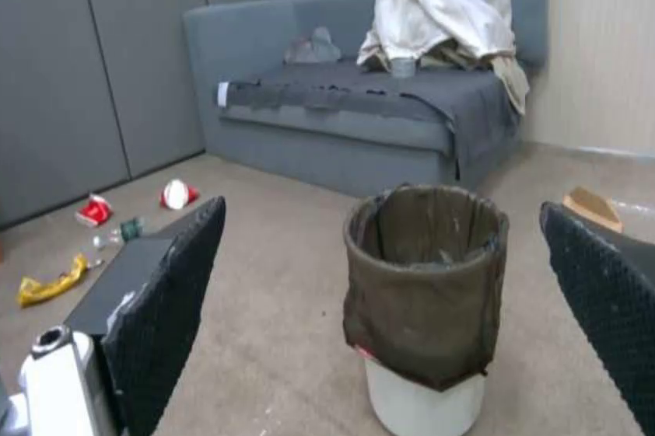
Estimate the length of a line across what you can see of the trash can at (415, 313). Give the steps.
Real size ≈ 22.2 cm
Edges: (344, 308), (498, 320)
Apparent size = √((498 - 344)² + (320 - 308)²) = 154 px
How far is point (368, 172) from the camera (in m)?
1.315
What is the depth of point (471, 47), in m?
1.320
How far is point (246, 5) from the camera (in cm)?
190.7
